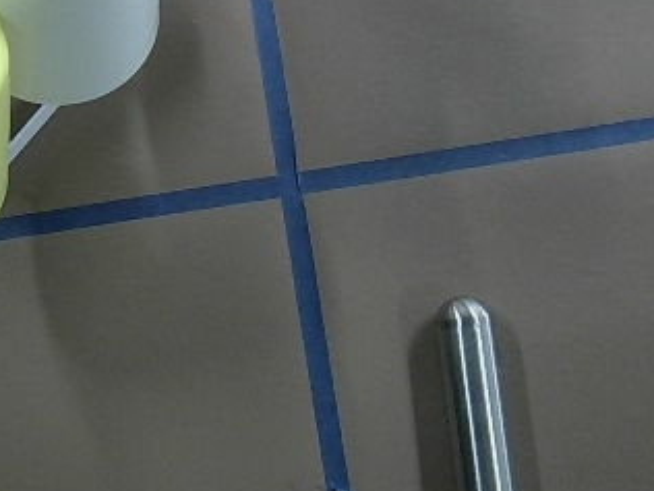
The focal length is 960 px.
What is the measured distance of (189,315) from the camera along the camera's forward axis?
0.414 m

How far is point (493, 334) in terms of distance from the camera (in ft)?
1.377

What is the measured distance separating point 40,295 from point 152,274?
0.163 feet

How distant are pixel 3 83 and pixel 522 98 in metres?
0.234

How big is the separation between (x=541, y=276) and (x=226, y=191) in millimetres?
139

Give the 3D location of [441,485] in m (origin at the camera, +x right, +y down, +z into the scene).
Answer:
(0.047, 0.100, 0.416)

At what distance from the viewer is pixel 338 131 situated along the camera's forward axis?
1.381ft

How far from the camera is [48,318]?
16.17 inches

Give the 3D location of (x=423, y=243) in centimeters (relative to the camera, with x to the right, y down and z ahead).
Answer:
(4.1, -0.1, 42.1)

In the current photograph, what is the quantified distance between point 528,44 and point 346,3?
81 mm

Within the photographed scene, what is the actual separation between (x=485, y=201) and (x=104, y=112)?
0.170 m

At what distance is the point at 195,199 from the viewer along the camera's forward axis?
1.367ft

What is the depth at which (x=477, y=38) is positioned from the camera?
0.426 metres

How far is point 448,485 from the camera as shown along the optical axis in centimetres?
41.6

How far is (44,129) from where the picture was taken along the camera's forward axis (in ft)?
1.360

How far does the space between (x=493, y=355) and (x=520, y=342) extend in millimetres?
19

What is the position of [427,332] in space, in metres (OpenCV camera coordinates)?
(0.042, 0.037, 0.419)

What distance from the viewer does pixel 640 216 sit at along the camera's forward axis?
1.398 feet
